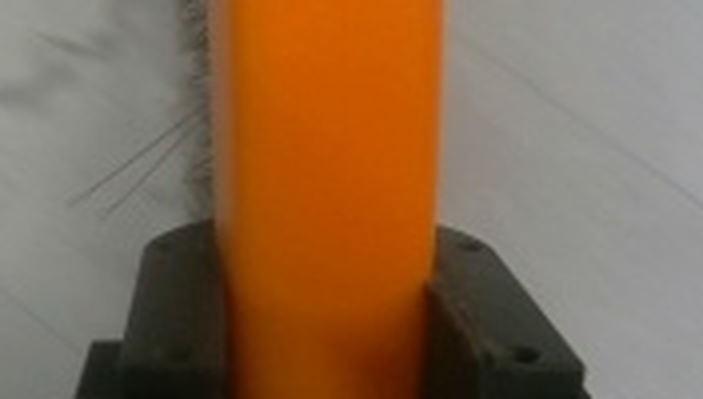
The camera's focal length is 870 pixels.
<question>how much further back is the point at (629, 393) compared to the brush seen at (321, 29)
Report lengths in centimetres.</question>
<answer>8.0</answer>
